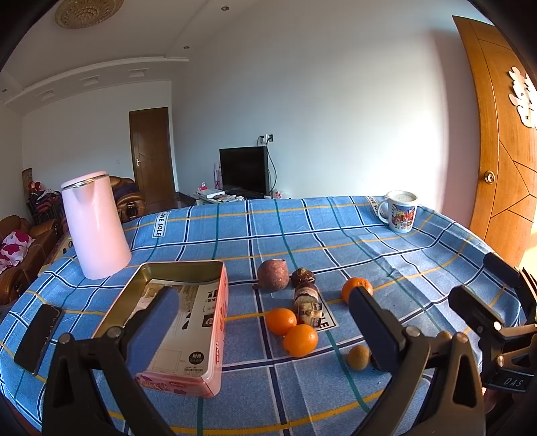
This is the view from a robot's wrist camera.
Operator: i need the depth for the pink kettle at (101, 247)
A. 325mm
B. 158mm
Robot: A.
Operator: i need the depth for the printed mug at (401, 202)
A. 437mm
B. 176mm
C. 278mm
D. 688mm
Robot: A.
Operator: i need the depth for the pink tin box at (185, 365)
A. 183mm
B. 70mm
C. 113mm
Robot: A.
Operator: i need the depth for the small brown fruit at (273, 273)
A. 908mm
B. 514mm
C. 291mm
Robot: C.
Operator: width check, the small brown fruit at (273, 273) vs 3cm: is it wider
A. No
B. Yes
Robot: B.
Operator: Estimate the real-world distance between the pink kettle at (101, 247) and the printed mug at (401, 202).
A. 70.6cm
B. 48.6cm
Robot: A.
